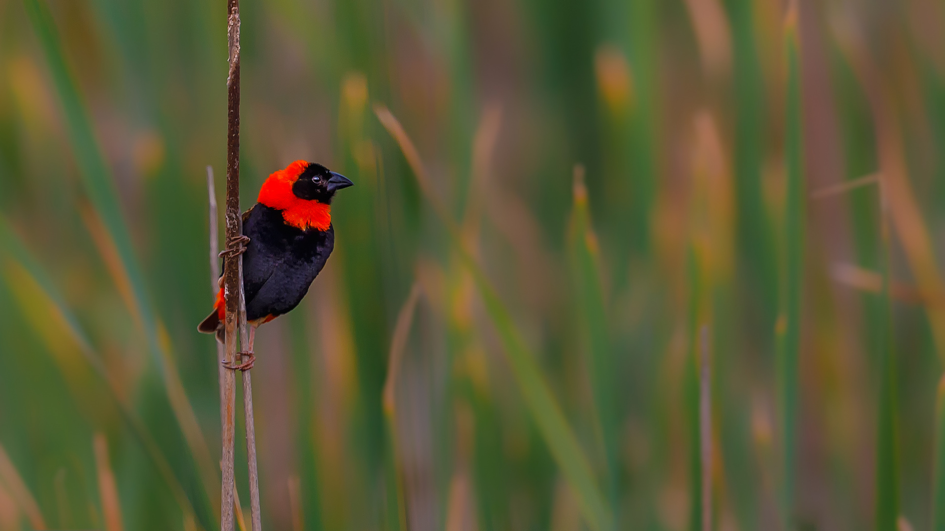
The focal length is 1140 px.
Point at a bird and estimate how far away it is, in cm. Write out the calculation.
Position in the image: (281, 246)
Edge pixels: (226, 365), (320, 164)
Span in the image = sqrt((320 - 226)^2 + (365 - 164)^2) = 222 px
Physical span ≈ 11.0 cm
Depth = focal length * physical span / span in the image = 1140 * 11.0 / 222 = 56.5 cm
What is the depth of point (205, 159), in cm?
71.4
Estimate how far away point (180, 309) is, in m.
0.711
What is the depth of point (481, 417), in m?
0.714
